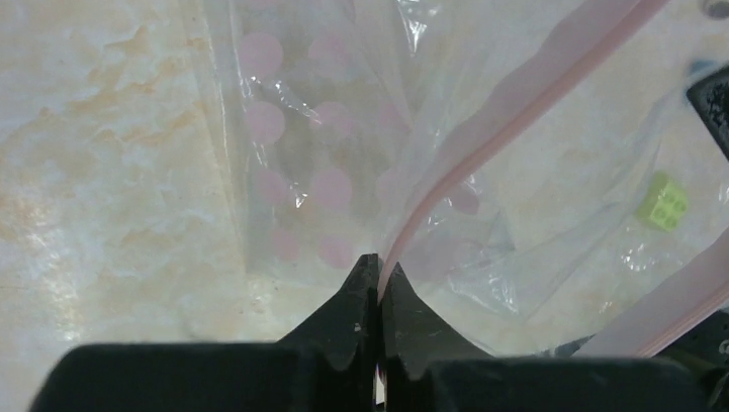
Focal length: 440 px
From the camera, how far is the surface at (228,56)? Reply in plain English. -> Its depth is about 304 millimeters.
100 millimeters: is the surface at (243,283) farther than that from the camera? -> yep
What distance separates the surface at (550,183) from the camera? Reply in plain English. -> It's about 374 millimeters away.
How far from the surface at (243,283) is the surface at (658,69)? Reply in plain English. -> Just about 404 millimeters.
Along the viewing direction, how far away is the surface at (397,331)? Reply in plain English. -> 86 millimeters from the camera.
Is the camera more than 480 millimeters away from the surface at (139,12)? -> nope
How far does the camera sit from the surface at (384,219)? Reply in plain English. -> About 344 millimeters.
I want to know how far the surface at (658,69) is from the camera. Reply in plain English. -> It's roughly 385 millimeters from the lens.
